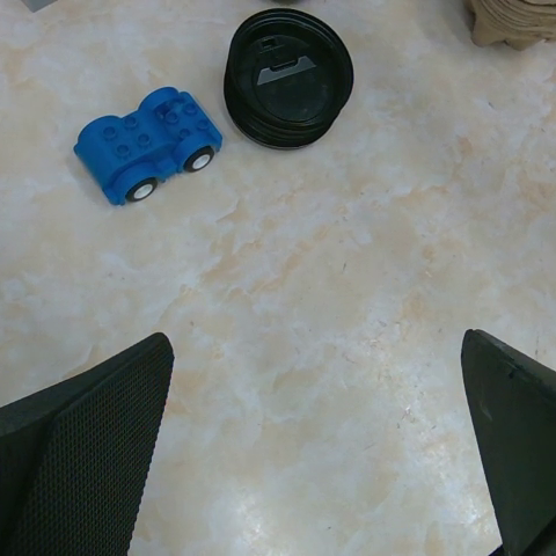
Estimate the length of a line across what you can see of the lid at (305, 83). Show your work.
Actual size ≈ 9.3 cm
Edge pixels: (226, 67), (350, 92)
Size in the image = √((350 - 226)² + (92 - 67)²) = 126 px
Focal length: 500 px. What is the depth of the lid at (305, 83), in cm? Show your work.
Distance = focal length × actual size / size in the image = 500 × 9.3 / 126 = 36.9 cm
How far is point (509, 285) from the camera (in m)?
0.415
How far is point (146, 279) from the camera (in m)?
0.353
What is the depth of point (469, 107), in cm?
46.0
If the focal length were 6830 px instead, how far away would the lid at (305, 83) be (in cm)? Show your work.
Distance = focal length × actual size / size in the image = 6830 × 9.3 / 126 = 504.1 cm
